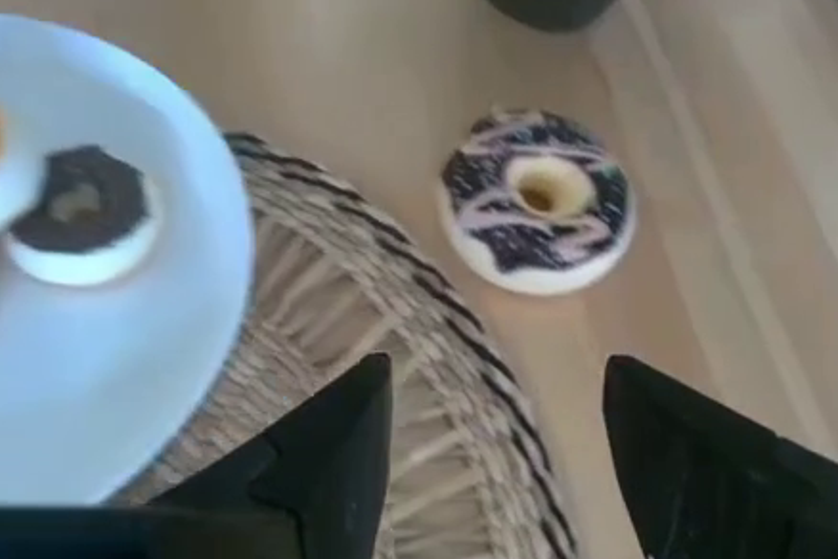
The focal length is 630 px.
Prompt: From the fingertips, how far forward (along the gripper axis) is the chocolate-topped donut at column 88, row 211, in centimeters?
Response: ~10.7 cm

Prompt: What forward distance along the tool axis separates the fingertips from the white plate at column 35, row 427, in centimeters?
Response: ~7.3 cm

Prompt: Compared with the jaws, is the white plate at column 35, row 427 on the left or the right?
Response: Left

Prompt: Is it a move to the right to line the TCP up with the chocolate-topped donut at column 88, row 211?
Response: No

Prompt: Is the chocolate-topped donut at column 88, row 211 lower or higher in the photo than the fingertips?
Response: Higher

